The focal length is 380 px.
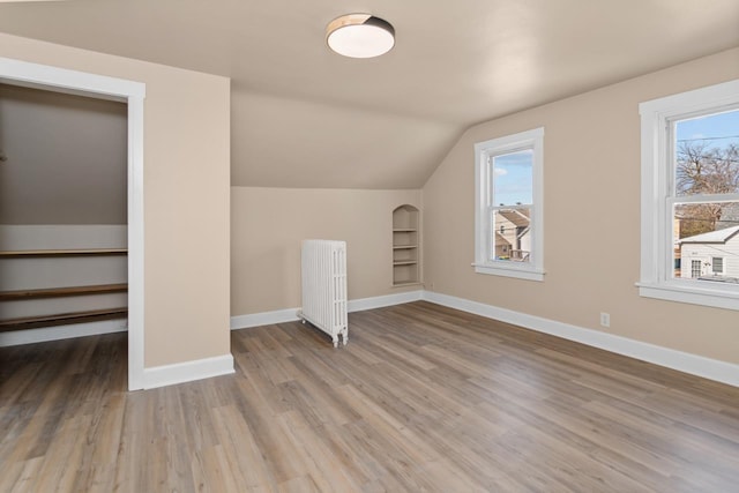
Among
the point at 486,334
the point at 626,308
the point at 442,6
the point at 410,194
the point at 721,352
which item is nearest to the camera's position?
the point at 442,6

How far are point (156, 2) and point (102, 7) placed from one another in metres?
0.32

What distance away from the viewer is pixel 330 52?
264cm

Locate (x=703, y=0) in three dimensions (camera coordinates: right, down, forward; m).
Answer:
(1.85, -1.36, 2.11)

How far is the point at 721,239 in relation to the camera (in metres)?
2.96

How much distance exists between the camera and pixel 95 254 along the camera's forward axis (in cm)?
416

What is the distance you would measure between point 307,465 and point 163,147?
2.39 meters

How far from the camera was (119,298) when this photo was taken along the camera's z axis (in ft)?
14.4

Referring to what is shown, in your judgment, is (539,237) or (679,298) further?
(539,237)

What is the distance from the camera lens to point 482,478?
1802mm

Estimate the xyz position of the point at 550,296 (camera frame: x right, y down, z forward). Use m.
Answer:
(1.90, 0.52, 4.02)

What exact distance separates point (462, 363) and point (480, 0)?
2616 millimetres

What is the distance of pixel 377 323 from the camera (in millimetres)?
4574

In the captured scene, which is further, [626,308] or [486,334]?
[486,334]

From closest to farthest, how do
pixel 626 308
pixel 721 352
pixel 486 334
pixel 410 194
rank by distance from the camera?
pixel 721 352
pixel 626 308
pixel 486 334
pixel 410 194

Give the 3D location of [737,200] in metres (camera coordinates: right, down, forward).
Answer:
(2.73, -0.34, 2.83)

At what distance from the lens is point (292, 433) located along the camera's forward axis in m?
2.20

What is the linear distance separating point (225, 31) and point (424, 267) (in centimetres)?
424

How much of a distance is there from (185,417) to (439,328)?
8.99ft

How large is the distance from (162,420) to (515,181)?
4099 millimetres

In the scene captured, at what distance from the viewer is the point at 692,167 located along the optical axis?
3080mm

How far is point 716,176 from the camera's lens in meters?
2.97

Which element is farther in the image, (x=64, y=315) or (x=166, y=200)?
(x=64, y=315)
